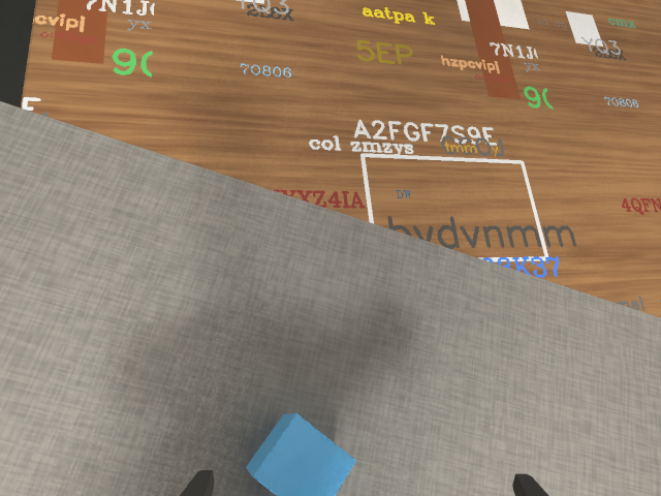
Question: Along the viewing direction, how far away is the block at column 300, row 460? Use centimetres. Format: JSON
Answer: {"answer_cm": 22.2}

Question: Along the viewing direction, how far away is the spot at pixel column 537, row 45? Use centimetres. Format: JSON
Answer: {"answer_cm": 43.7}

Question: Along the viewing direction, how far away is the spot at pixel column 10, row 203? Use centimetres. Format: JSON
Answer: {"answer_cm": 27.5}

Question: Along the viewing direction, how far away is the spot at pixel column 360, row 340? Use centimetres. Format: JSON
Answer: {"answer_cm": 29.8}

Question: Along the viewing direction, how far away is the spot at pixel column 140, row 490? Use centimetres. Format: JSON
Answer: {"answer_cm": 24.2}

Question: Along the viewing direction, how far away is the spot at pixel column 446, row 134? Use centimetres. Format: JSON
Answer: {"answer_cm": 37.3}

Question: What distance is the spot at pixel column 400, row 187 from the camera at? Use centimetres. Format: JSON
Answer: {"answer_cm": 34.5}

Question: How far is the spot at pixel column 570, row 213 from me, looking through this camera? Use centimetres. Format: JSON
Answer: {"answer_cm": 37.7}

